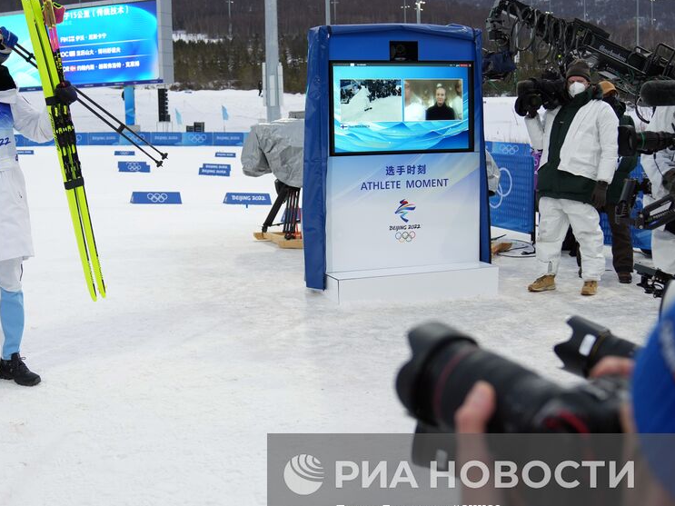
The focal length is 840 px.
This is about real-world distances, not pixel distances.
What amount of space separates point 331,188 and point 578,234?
6.02ft

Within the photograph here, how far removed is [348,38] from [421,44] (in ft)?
1.85

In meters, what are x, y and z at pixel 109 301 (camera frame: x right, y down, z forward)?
(-1.63, 0.34, 5.89)

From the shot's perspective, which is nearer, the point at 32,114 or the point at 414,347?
the point at 414,347

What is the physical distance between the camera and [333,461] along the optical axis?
3.25 meters

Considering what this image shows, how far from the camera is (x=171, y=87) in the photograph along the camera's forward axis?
48453 millimetres

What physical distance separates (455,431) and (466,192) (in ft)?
18.1

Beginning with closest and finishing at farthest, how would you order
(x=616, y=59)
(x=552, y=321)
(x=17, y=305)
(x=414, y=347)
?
(x=414, y=347), (x=17, y=305), (x=552, y=321), (x=616, y=59)

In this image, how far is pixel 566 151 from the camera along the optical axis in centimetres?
614

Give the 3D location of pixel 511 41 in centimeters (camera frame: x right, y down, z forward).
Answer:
(156, -191, 769)

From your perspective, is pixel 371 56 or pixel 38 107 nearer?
pixel 38 107

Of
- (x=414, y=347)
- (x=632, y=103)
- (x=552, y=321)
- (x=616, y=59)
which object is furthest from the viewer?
(x=632, y=103)

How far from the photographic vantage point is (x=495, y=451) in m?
0.87

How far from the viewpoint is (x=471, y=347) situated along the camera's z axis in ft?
3.22

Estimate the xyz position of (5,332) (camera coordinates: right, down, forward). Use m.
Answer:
(-1.71, 0.41, 4.22)

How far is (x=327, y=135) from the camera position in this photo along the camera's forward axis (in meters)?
5.85

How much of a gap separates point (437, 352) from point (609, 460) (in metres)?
0.22

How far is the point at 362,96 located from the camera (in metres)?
5.91

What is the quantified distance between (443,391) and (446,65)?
5426mm

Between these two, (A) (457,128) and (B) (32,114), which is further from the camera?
(A) (457,128)

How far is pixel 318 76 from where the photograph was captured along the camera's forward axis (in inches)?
227

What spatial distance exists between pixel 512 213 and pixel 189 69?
43929 millimetres

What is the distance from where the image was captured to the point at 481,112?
627 cm
